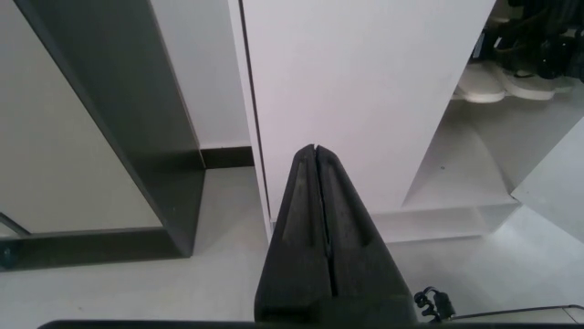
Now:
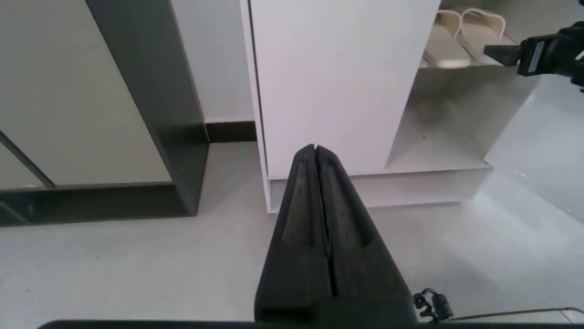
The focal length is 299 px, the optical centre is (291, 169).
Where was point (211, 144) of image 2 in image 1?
[207, 171]
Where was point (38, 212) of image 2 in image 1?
[15, 256]
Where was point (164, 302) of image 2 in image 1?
out of view
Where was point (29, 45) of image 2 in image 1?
out of view
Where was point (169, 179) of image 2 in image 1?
[159, 224]
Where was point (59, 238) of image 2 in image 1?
[39, 285]
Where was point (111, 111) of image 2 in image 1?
[87, 159]
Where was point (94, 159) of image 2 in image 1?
[72, 207]
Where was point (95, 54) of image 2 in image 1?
[61, 101]
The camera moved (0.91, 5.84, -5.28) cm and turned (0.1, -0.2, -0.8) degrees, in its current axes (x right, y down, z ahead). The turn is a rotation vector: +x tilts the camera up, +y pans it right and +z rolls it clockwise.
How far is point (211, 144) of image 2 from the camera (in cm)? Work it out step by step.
Same point in image 1: (207, 171)
Lens distortion: small
Corrected for the turn = (207, 171) rotated by (-0.1, 0.2, 0.8) degrees = (208, 170)
Shift in y = 170 − 144 = 26 px
Pixels from centre = 170 − 169 = 1 px
Depth = (focal length × move down − pixels from centre × move ahead) ÷ shift = (299 × 5.84 − 1 × (-5.28)) ÷ 26 = (1746.16 − (-5.28)) ÷ 26 = 1751.44 ÷ 26 = 67.4 cm
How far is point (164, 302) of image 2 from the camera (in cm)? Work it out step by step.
Same point in image 1: out of view, so can't triangulate
Estimated depth ≈ 45.9 cm
